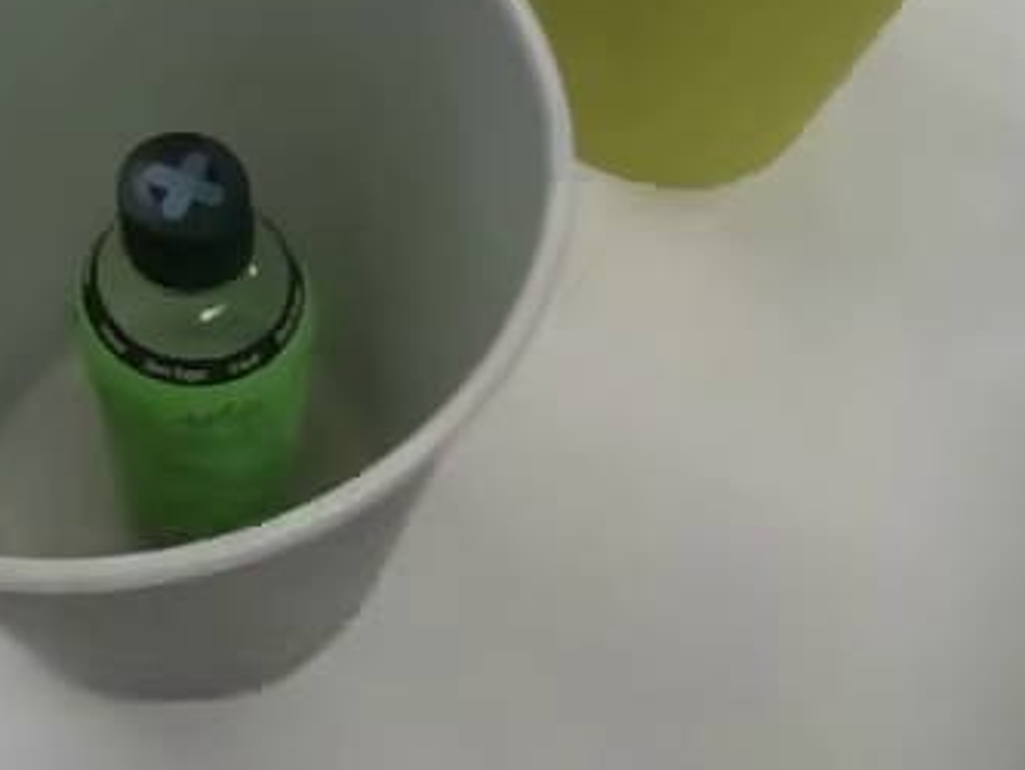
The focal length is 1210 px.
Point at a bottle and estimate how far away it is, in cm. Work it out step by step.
Pixel: (198, 337)
Endpoints: (88, 365), (309, 299)
Apparent size = √((309 − 88)² + (365 − 299)²) = 231 px
Actual size ≈ 5.9 cm
Distance from the camera = focal length × actual size ÷ apparent size = 1210 × 5.9 ÷ 231 = 30.9 cm
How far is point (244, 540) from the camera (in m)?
0.23
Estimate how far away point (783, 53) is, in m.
0.46
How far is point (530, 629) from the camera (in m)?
0.47
